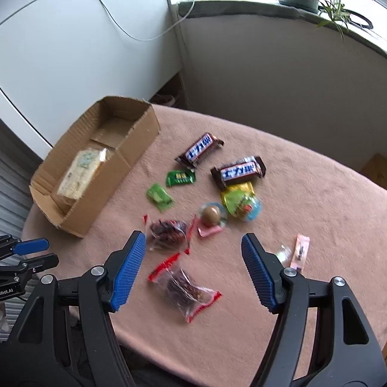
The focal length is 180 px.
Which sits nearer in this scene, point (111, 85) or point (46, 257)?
point (46, 257)

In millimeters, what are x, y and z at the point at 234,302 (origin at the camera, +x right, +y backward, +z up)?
(50, -195, -136)

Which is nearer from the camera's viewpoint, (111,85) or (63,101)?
(63,101)

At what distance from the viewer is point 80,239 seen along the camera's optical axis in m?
0.264

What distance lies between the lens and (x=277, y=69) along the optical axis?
0.494 meters

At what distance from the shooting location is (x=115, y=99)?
32.9 cm

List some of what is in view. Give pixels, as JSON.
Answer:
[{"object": "red-sealed clear pouch", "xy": [186, 289]}]

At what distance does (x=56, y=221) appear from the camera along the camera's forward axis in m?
0.228

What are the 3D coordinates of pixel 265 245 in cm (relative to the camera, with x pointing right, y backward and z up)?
(9.5, -22.1, -6.9)

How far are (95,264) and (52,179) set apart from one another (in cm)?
21.6

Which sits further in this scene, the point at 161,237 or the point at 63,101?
the point at 63,101

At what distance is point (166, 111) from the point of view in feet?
1.195

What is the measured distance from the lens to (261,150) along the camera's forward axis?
284mm

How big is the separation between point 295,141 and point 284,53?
0.438m

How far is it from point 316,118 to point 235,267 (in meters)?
0.703

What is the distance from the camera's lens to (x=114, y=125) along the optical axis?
0.369 meters

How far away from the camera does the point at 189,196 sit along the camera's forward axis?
0.887 ft

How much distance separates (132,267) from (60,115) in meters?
0.446
